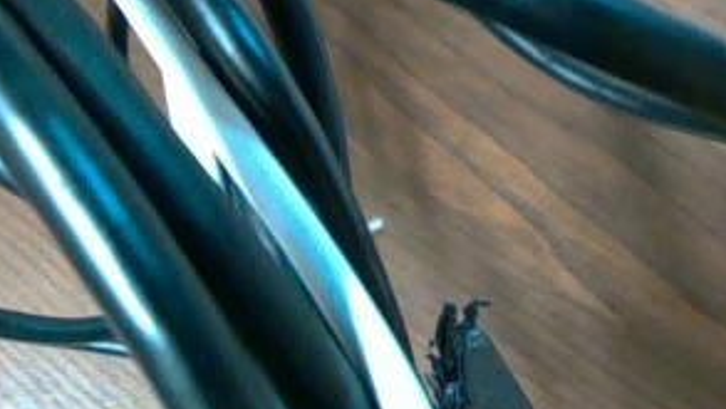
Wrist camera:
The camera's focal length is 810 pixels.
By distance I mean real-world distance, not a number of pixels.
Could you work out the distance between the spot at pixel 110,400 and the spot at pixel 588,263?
Roughly 161 millimeters
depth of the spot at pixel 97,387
Roughly 258 millimeters
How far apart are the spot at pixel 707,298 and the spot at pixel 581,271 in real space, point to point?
Roughly 43 millimeters
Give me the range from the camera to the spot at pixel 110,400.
Roughly 256 millimeters
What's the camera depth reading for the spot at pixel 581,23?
Roughly 60 millimeters
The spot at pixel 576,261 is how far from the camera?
Roughly 275 millimeters
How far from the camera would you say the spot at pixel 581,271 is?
Roughly 274 millimeters
